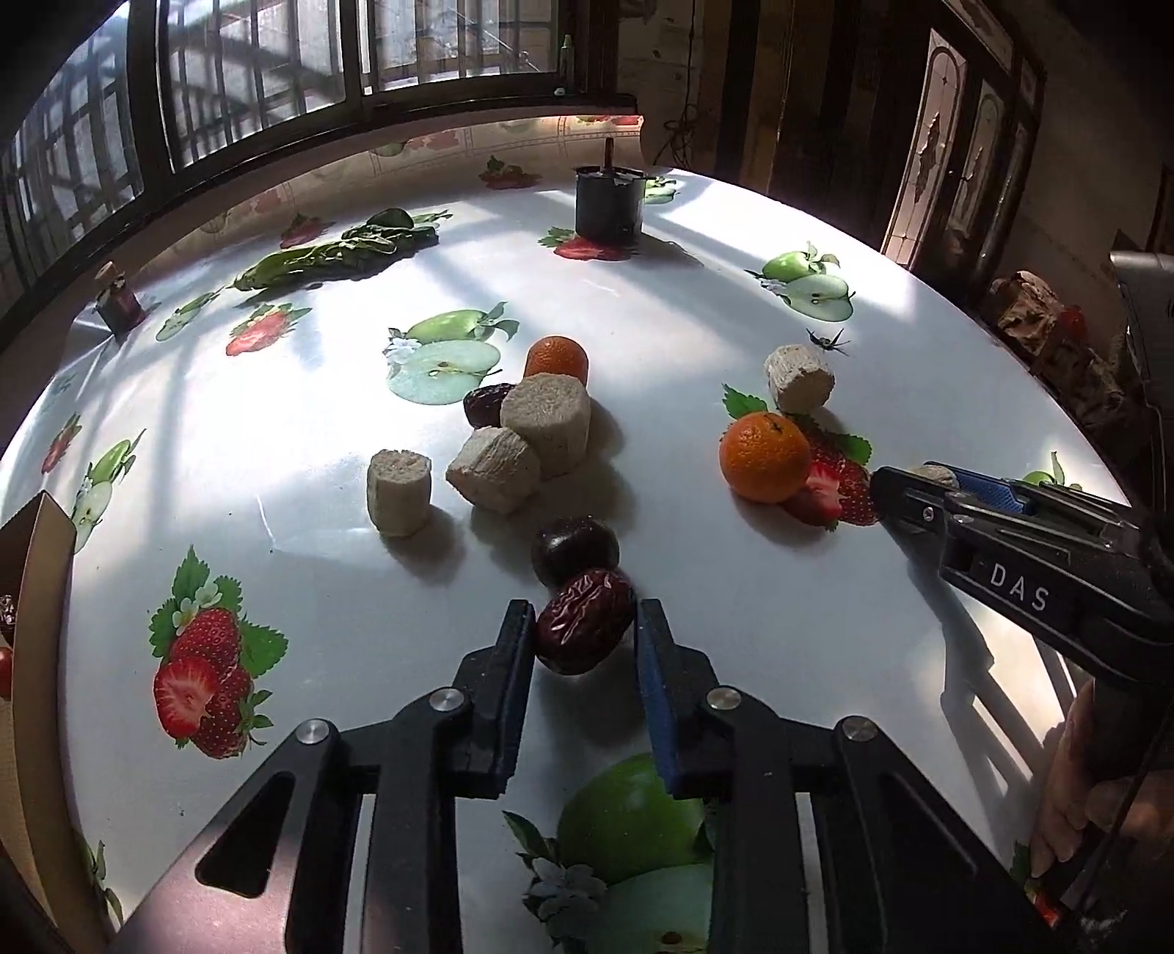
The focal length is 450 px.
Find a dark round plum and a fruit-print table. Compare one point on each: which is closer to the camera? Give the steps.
Dark round plum: at (574, 549), depth ≈ 13.2 cm
Fruit-print table: at (308, 456), depth ≈ 17.8 cm
Depths: 13.2 < 17.8
Closer: dark round plum
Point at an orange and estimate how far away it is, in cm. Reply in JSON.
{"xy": [765, 456], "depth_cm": 15.0}
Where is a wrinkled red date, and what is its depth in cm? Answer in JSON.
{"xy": [585, 623], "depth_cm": 11.4}
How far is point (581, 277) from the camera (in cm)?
28.5
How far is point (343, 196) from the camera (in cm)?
41.5
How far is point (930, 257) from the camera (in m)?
2.022
